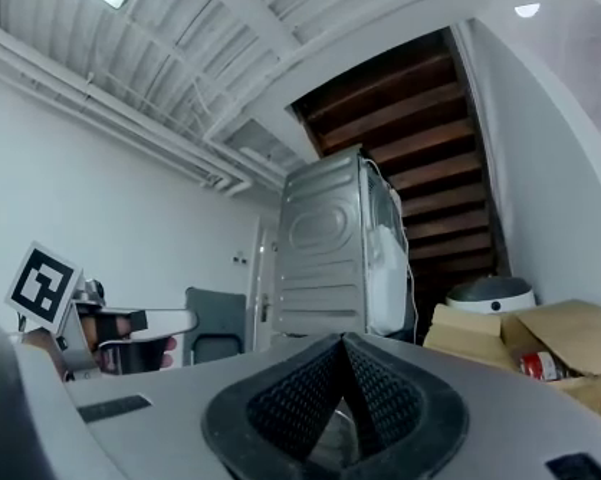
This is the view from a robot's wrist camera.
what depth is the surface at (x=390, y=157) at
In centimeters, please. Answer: 150.4 centimeters
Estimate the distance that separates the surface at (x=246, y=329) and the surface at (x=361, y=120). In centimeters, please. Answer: 238.1 centimeters
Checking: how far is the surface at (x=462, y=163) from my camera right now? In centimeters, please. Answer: 128.4 centimeters
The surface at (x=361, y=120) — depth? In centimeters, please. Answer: 149.2 centimeters
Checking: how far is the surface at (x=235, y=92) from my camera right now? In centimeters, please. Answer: 160.9 centimeters
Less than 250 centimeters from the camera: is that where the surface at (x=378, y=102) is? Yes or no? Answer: yes
